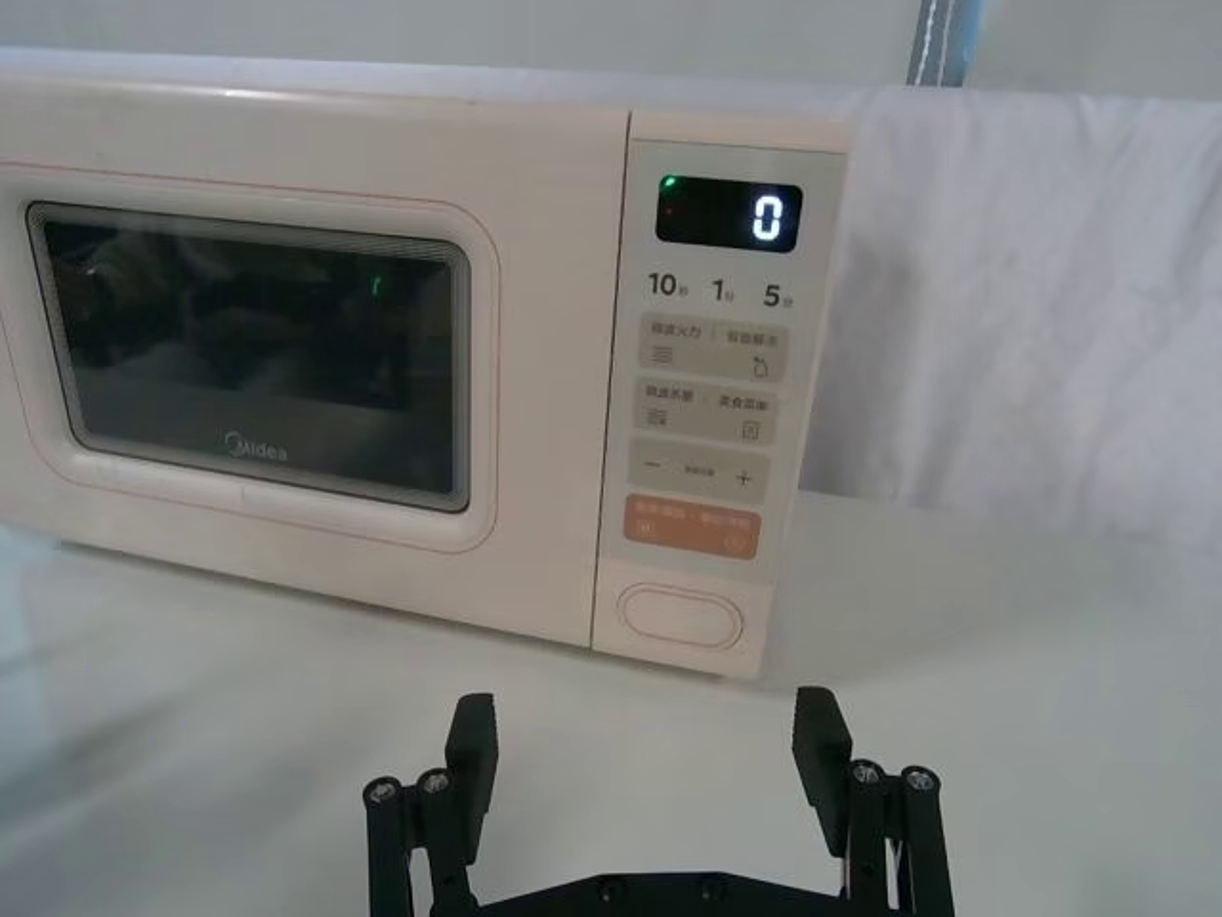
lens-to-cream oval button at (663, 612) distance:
0.342 meters
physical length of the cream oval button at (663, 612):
0.056 meters
